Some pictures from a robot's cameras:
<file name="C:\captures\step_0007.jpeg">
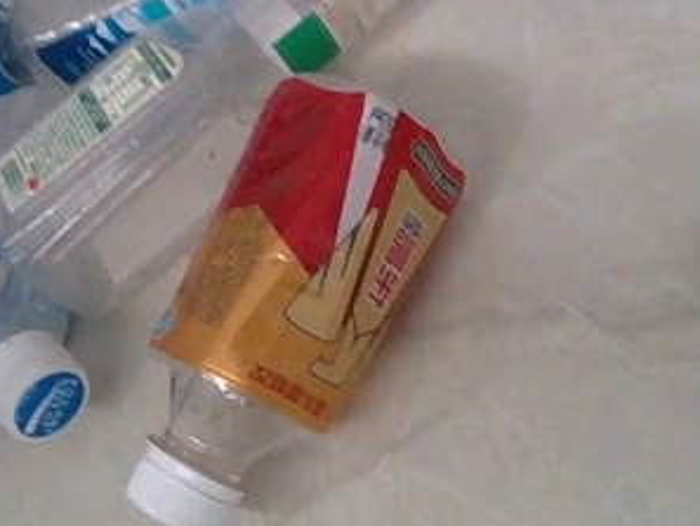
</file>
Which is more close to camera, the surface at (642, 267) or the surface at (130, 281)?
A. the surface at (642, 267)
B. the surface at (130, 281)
A. the surface at (642, 267)

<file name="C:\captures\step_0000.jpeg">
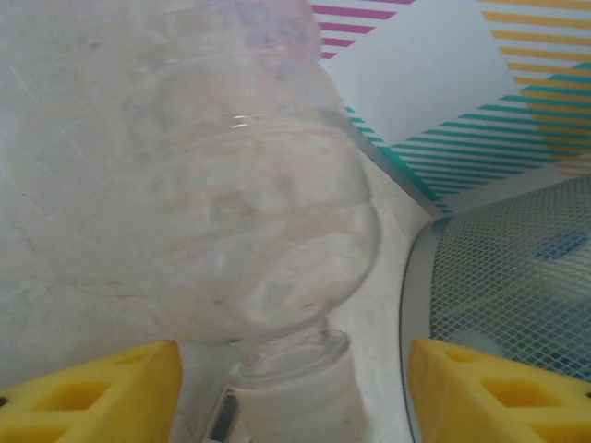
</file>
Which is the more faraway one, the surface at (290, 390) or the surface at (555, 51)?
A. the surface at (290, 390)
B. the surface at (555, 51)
B. the surface at (555, 51)

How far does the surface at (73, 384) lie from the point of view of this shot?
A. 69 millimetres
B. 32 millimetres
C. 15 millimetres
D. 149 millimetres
A. 69 millimetres

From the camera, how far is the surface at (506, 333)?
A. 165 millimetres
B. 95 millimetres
A. 165 millimetres

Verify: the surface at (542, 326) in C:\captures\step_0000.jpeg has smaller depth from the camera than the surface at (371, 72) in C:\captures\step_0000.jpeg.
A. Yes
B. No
A. Yes

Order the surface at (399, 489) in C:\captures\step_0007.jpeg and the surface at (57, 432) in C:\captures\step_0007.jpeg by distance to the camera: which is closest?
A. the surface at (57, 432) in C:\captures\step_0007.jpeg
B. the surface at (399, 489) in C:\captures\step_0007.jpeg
B. the surface at (399, 489) in C:\captures\step_0007.jpeg

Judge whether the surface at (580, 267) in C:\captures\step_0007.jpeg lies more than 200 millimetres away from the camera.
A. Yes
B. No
A. Yes

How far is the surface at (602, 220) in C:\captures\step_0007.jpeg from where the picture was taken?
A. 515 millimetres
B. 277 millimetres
B. 277 millimetres

